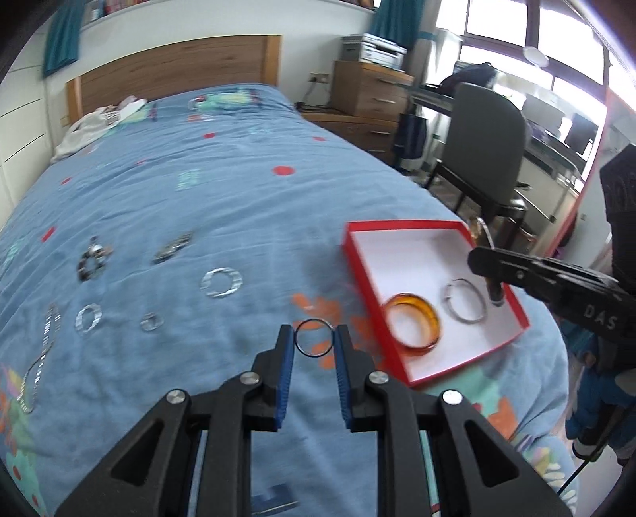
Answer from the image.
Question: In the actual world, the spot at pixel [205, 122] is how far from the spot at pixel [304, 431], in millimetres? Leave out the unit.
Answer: 1051

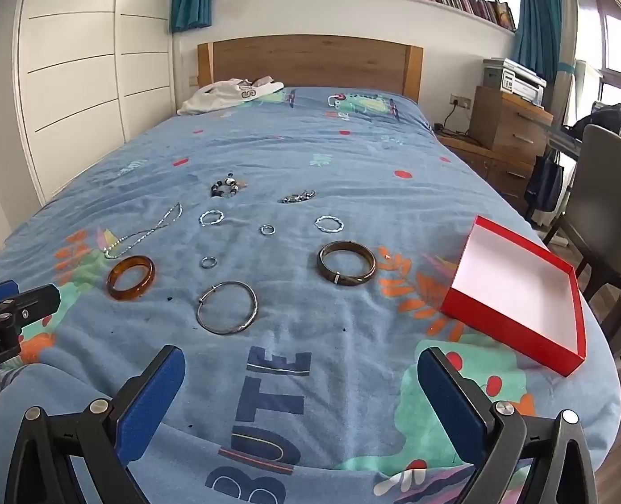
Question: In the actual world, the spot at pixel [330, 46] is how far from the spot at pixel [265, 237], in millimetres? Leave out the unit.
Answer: 1762

